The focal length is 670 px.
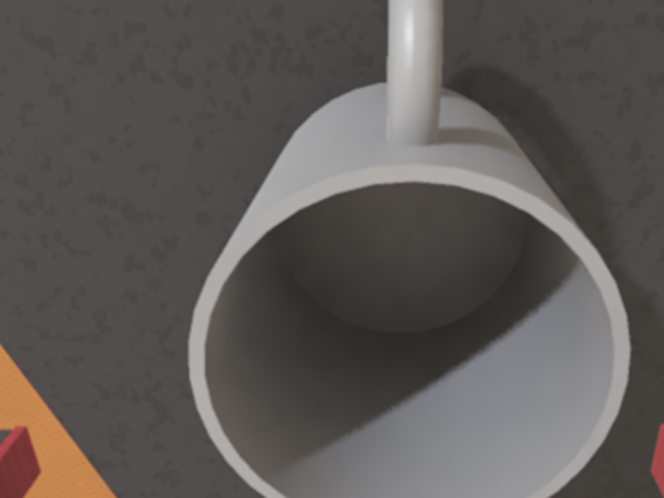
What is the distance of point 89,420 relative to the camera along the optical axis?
0.846ft

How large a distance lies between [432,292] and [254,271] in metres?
0.07

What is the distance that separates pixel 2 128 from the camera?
0.22 meters

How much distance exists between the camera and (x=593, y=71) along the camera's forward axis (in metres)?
0.20

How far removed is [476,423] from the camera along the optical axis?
172 mm

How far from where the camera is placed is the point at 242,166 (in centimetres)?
21.6

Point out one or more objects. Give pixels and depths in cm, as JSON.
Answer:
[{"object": "mug", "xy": [408, 310], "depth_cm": 22.6}]

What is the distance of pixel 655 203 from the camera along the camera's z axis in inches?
8.22

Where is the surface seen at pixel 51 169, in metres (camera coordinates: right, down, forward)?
(-0.088, -0.025, 0.221)

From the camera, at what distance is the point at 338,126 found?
0.518 ft

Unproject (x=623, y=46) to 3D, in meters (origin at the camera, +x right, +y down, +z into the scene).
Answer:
(0.085, -0.059, 0.192)

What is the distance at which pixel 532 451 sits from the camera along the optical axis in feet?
0.49

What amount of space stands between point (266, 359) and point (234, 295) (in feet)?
0.08
